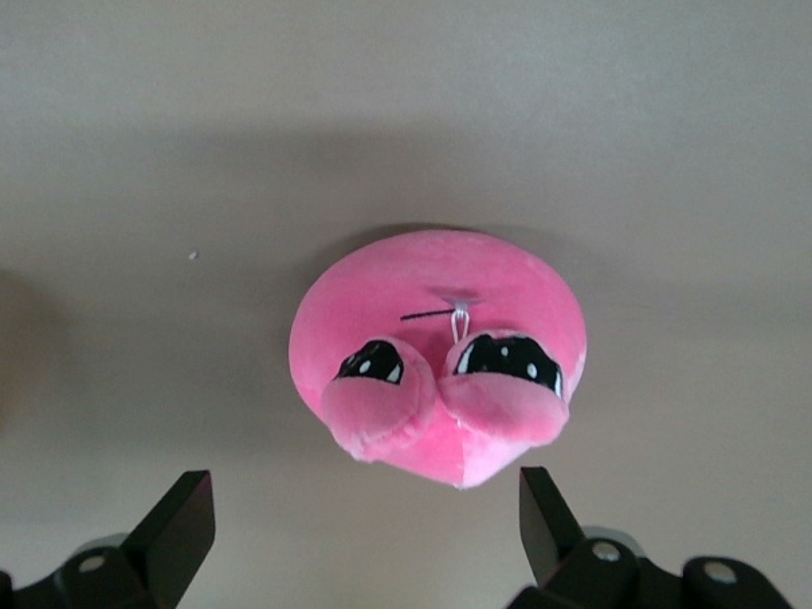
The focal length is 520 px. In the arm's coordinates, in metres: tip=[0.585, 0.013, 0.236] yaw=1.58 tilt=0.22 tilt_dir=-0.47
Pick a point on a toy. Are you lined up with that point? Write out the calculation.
Toy: pixel (439, 354)
Where the gripper would land: (390, 381)
Error right in the image ≈ 0.020 m
Error up in the image ≈ 0.000 m
Image right, in the arm's axes = (cos(yaw), sin(yaw)) = (cos(1.58), sin(1.58)) = (-0.009, 1.000)
Image up, in the arm's axes = (-sin(yaw), cos(yaw)) = (-1.000, -0.009)
Move = error right * image right + error up * image up = 0.020 * (-0.009, 1.000) + 0.000 * (-1.000, -0.009) = (0.000, 0.020) m
Goal = tip + move = (0.585, 0.013) + (0.000, 0.020) = (0.585, 0.033) m
Distance to move = sqrt(0.000^2 + 0.020^2) = 0.02000 m
Lined up (within 0.02 m)? 0.02000 >= 0.02, so no
